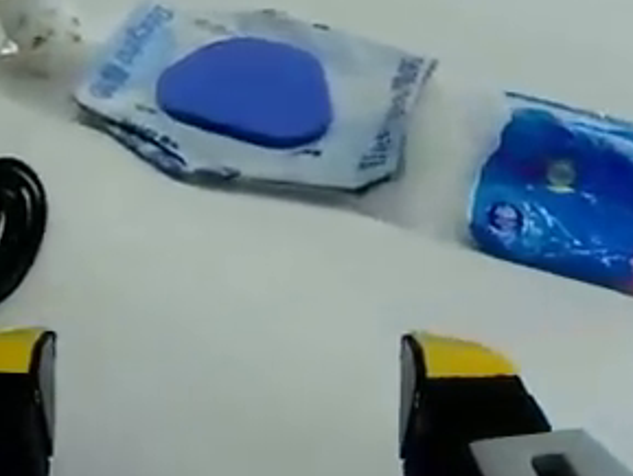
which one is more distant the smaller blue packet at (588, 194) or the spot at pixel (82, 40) spot at pixel (82, 40)
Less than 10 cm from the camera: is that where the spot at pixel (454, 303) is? no
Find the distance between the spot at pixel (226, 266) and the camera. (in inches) 8.5
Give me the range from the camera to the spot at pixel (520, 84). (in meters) 0.265
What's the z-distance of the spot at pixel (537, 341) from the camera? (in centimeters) 19.2
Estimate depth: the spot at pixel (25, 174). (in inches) 9.6
